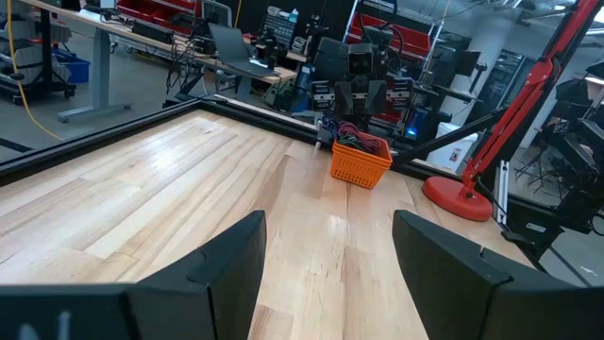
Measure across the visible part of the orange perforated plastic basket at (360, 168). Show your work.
Real span ≈ 10.9 cm
Edge pixels: (332, 163), (391, 163)
Apparent span = 391 - 332 = 59 px
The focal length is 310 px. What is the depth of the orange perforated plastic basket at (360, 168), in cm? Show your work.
Distance = focal length * real span / apparent span = 310 * 10.9 / 59 = 57.3 cm
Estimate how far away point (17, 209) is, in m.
0.305
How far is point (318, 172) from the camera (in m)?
0.609
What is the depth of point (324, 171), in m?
0.622
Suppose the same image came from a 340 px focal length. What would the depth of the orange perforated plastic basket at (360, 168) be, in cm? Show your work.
Distance = focal length * real span / apparent span = 340 * 10.9 / 59 = 62.8 cm
